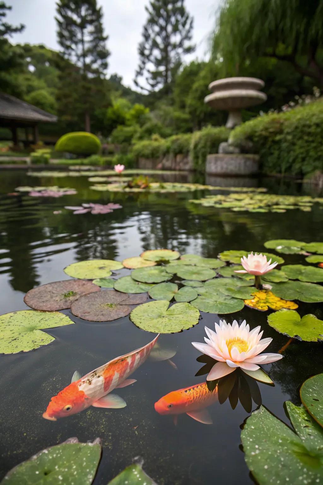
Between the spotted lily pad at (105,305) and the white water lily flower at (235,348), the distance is 0.364 m.
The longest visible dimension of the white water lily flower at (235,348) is 0.154 m.
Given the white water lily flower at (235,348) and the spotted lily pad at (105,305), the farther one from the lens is the spotted lily pad.
